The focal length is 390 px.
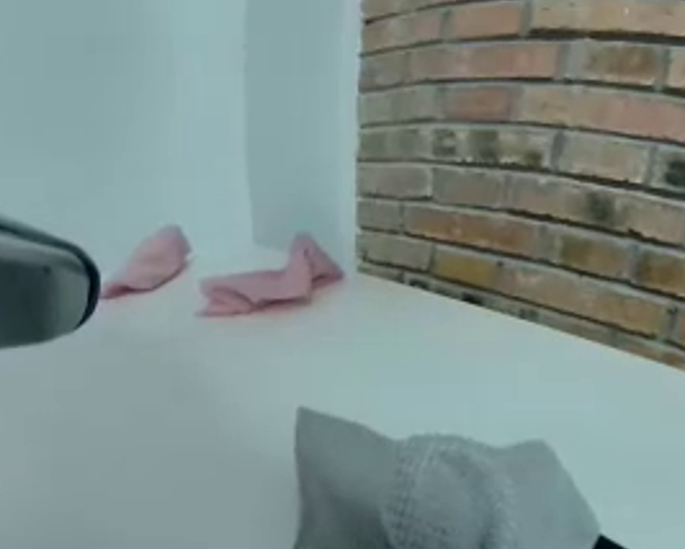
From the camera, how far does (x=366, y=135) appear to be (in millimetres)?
684

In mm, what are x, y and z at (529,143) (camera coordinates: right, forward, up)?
(233, 471, 183)

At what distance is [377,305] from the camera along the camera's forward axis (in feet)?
1.146

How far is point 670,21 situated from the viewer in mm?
313

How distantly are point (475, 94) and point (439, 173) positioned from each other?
0.420 ft

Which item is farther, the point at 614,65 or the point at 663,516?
the point at 614,65

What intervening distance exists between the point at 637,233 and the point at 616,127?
0.131 m

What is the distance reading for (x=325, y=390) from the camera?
22.8 cm

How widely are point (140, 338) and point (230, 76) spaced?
412 mm

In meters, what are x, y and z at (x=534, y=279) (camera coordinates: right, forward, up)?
(0.262, 0.495, 0.000)

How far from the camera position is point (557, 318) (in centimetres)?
47.5

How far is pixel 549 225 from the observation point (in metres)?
0.466

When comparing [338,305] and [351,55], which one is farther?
[351,55]

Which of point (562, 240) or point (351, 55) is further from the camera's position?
point (351, 55)

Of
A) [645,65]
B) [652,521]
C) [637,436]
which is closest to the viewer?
[652,521]

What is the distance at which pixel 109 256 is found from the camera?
55.5 centimetres

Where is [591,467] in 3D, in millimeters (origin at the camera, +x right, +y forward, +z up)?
(112, 138, -88)

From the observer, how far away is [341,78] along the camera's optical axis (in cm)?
67.0

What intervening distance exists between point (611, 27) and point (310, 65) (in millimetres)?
442

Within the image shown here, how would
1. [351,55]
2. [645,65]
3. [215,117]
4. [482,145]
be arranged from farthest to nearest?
[351,55], [215,117], [482,145], [645,65]

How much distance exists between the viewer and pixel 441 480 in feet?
0.277

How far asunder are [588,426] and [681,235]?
1.102 feet

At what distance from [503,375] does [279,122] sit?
0.540 meters
